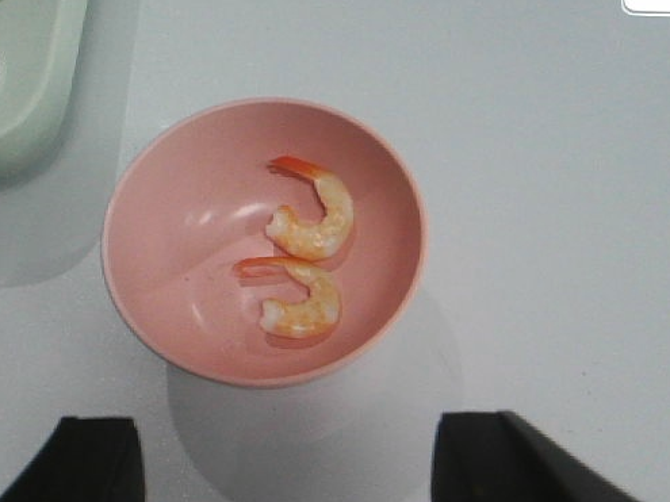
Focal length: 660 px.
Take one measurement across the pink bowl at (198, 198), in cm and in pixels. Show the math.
True span ≈ 13.1 cm
Opposite edges: (103, 242), (424, 242)
Span in the image = 424 - 103 = 321 px
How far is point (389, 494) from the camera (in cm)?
28.6
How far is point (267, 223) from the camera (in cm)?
33.0
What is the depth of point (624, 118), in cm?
36.0
